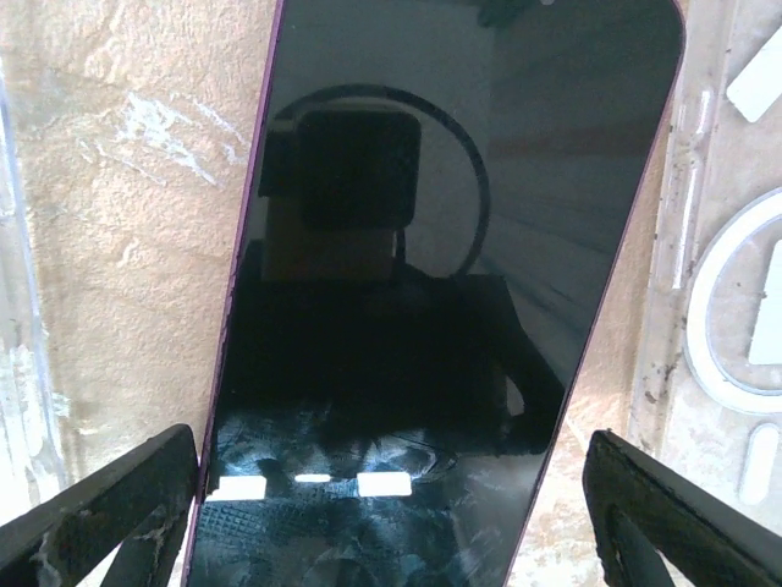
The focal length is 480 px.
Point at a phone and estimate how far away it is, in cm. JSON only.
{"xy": [452, 149], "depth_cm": 8.7}
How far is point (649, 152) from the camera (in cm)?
9.4
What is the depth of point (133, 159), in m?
0.086
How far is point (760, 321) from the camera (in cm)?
11.3
